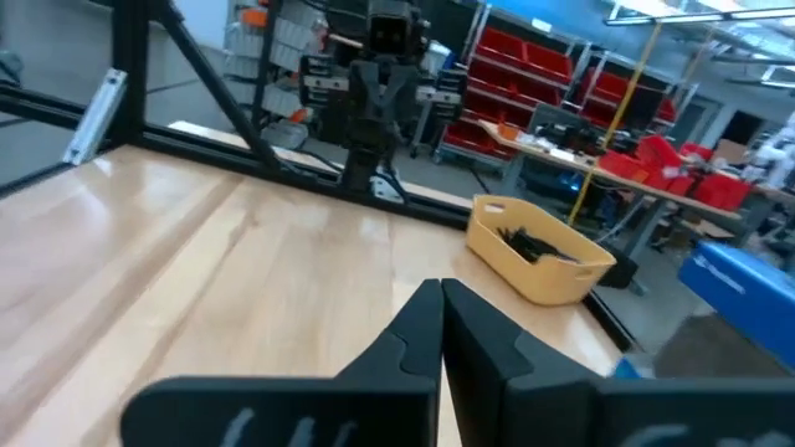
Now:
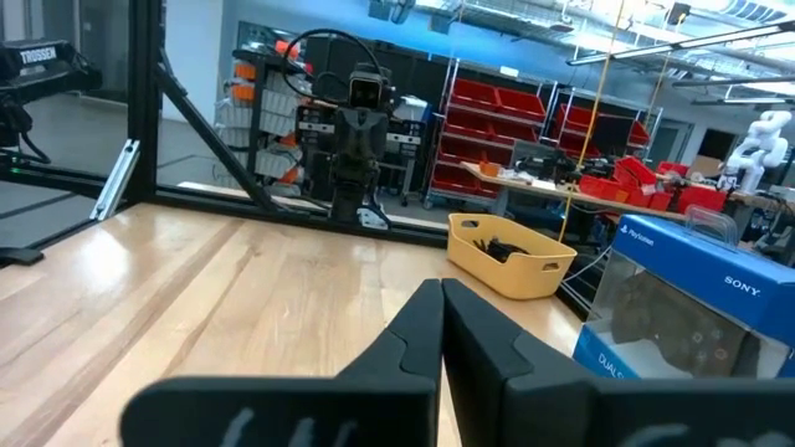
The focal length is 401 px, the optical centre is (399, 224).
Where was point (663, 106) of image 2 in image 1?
[699, 81]
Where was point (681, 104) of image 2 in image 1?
[715, 81]
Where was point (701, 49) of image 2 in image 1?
[752, 22]
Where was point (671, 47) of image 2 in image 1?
[720, 17]
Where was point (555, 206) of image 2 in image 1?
[569, 177]
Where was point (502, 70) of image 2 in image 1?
[534, 22]
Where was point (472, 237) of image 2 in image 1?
[496, 224]
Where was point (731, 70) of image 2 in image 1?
[777, 49]
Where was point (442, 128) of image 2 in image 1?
[462, 80]
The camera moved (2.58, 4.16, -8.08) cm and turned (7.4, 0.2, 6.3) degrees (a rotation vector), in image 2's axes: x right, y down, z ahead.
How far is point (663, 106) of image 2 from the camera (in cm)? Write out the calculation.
Match in image 1: (699, 81)
Lens distortion: small
Without the rotation = (699, 81) rotated by (-7.4, -0.2, -6.3) degrees = (671, 107)
Disparity in x = 671 − 663 = 8 px, too small to triangulate
Depth by eye ≈ 500.5 cm
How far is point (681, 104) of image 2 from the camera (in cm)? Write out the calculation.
Match in image 1: (715, 81)
Lens distortion: small
Without the rotation = (715, 81) rotated by (-7.4, -0.2, -6.3) degrees = (686, 106)
Disparity in x = 686 − 681 = 5 px, too small to triangulate
Depth by eye ≈ 498.1 cm
